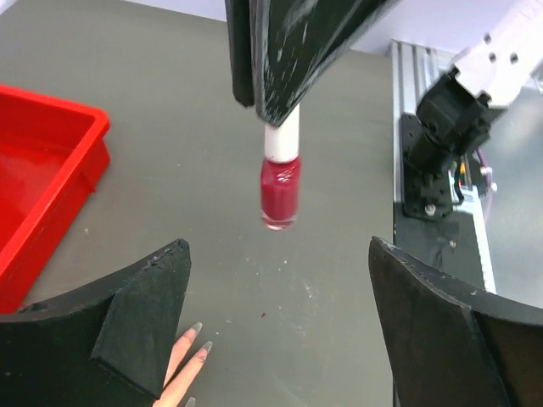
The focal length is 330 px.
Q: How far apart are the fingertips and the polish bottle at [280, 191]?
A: 28 mm.
